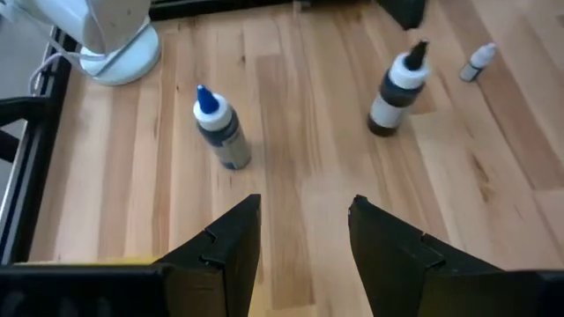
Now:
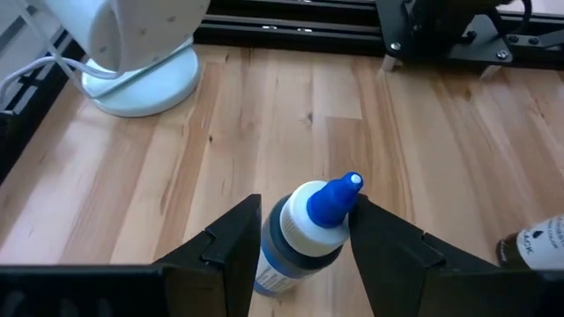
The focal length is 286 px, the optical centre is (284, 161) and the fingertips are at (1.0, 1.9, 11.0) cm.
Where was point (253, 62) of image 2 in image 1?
[198, 26]
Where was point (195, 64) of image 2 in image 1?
[156, 37]
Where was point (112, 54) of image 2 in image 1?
[98, 42]
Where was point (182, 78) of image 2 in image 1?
[150, 50]
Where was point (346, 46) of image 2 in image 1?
out of view
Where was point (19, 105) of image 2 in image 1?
[48, 90]
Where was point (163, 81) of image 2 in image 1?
[137, 54]
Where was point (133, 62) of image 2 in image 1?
[113, 44]
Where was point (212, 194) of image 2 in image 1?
[185, 120]
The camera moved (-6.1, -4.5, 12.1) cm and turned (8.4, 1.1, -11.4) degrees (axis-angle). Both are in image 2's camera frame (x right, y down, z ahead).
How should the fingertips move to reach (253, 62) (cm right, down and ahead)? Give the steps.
Match in image 1: (198, 26)
Lens distortion: small
Corrected for the turn = (198, 26) rotated by (-8.4, -1.1, 11.4) degrees = (220, 60)
Disparity in x = 220 - 253 = -33 px
Pixels from centre = 220 - 284 = -64 px
Depth = (focal length * move right - pixels from centre * move ahead) / disparity = (286 * (-6.1) - (-64) * 12.1) / (-33) = (-1744.6 - (-774.4)) / (-33) = -970.2 / (-33) = 29.4 cm
Right of the camera = (x - centre x) * depth / focal length = (253 - 284) * 29.4 / 286 = -3.2 cm
Down from the camera = (y - centre y) * depth / focal length = (62 - 161) * 29.4 / 286 = -10.2 cm
From the fingertips = (right, down, depth) - fingertips = (-3.2, -10.2, 29.4) - (1.0, 1.9, 11.0) = (-4.2, -12.1, 18.4) cm
Between the fingers? no
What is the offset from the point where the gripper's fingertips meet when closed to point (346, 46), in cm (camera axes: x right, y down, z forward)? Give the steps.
Match in image 1: out of view, so can't triangulate
Depth by eye ≈ 29.8 cm
Right of the camera ≈ 6.6 cm
Down from the camera ≈ -12.1 cm
From the fingertips = (right, down, depth) - fingertips = (6.6, -12.1, 29.8) - (1.0, 1.9, 11.0) = (5.6, -14.0, 18.8) cm
Between the fingers? no
